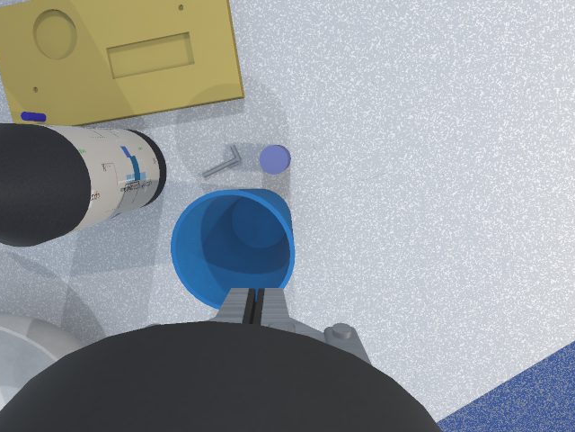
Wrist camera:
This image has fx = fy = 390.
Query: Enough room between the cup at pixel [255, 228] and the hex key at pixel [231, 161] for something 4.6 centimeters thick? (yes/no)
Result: No.
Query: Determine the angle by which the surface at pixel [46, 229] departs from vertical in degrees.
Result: 30
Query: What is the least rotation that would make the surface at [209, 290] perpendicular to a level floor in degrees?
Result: 7
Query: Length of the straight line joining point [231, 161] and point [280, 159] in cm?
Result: 4.8
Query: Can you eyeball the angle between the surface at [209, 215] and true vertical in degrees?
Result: 7
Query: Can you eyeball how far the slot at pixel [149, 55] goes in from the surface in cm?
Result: 0.4
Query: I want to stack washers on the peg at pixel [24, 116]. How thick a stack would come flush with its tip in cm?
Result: 1.9
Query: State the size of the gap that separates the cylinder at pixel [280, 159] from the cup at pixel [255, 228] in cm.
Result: 1.3
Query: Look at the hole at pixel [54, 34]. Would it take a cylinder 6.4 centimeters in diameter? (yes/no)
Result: No.
